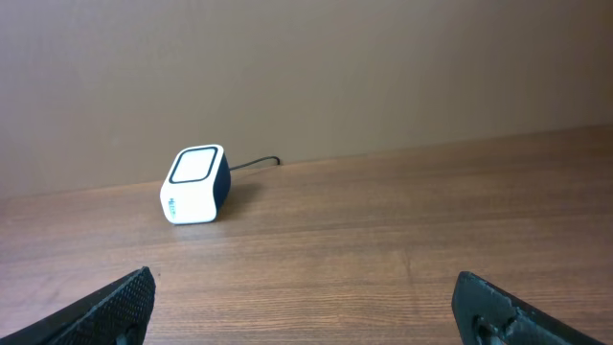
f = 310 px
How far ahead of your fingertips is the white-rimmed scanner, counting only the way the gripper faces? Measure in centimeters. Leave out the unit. 34.6
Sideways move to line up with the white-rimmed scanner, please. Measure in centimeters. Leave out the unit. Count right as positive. -16.9
